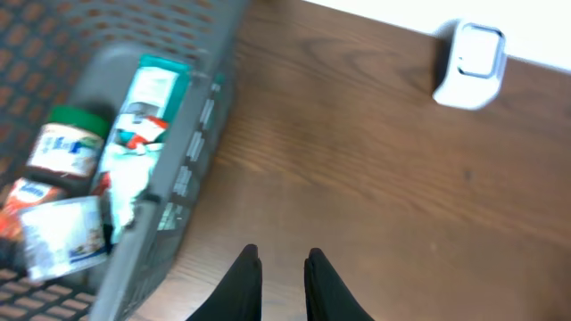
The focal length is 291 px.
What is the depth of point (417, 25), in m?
0.554
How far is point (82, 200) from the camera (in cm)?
34.4
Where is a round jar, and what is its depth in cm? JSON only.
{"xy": [64, 148], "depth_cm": 35.8}
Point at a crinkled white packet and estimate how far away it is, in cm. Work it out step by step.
Position in the image: (61, 237)
Opposite edges: (57, 200), (69, 273)
Size in the image = √((69 − 57)² + (273 − 200)²) = 74 px
Physical size ≈ 8.2 cm
Distance from the camera = focal length × physical size / size in the image = 291 × 8.2 / 74 = 32.2 cm
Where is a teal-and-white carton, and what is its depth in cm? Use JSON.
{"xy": [151, 93], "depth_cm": 43.8}
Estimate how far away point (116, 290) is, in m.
0.163
